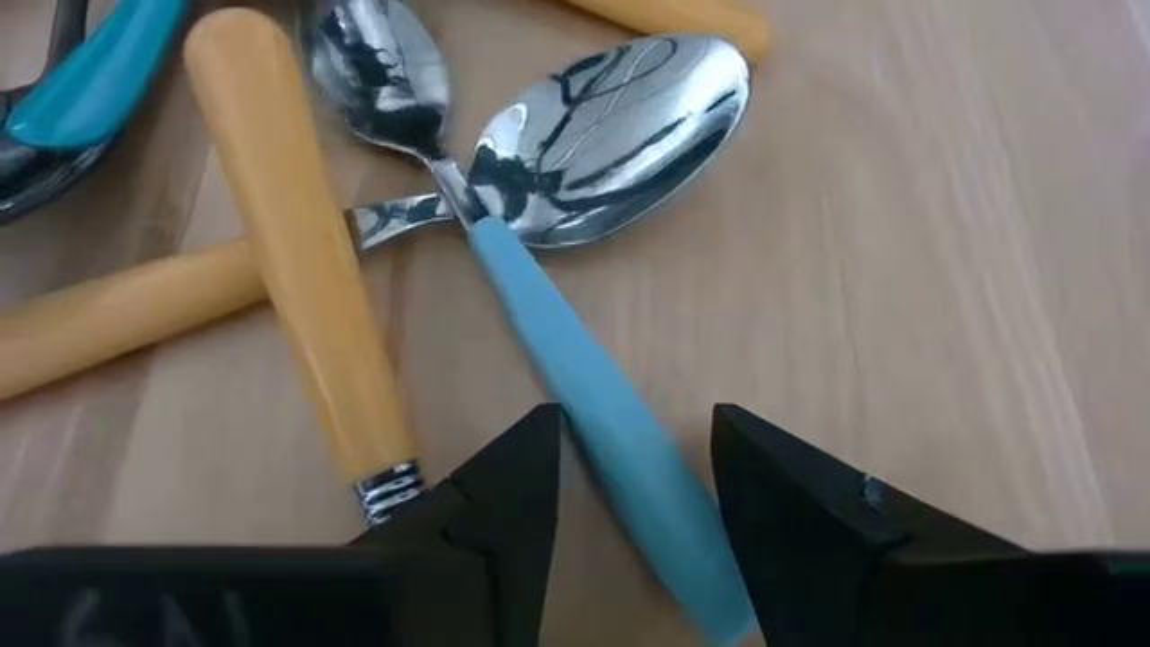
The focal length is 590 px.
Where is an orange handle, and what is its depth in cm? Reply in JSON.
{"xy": [295, 234], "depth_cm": 10.2}
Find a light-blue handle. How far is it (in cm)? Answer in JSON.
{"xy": [602, 405], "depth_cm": 10.4}
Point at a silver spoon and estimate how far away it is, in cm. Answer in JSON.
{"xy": [619, 124], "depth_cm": 11.4}
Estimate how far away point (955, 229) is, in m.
0.132
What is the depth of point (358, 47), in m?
0.125
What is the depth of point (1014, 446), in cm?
11.6
